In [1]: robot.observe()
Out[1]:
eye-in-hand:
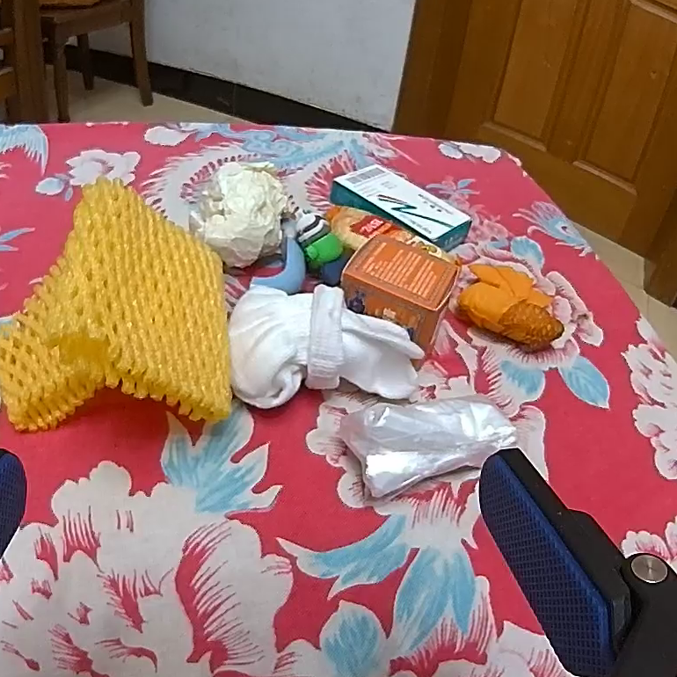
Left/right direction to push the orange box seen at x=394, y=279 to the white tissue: left.
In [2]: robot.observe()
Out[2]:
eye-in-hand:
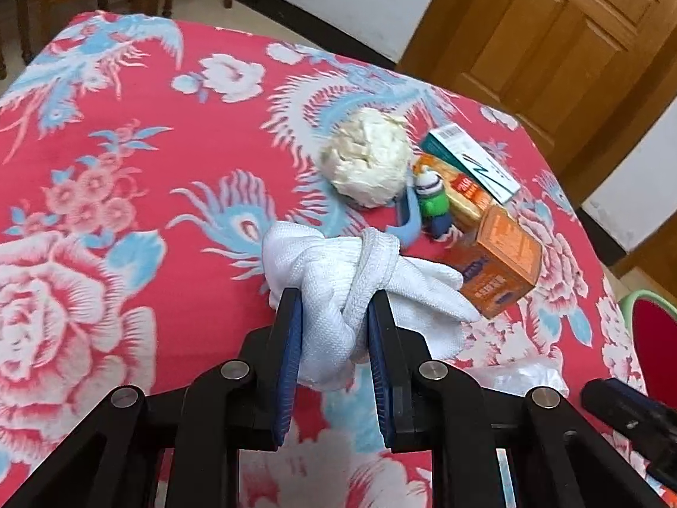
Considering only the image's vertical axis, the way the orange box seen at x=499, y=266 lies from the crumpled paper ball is down.
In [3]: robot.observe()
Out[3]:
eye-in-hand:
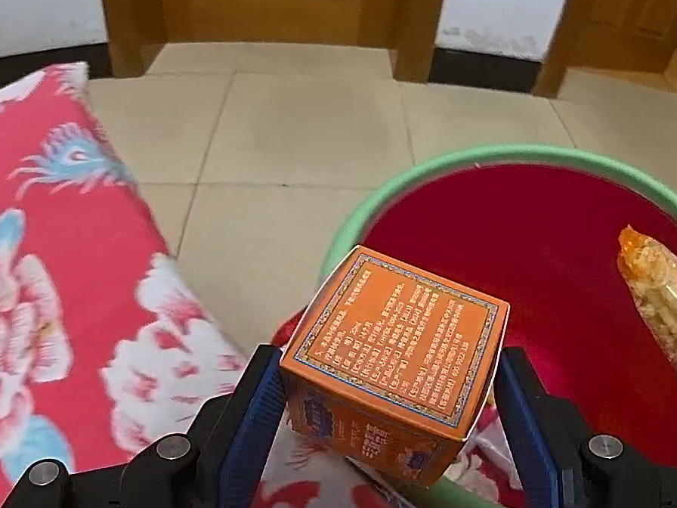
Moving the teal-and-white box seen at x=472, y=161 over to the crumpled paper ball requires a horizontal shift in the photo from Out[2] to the left.
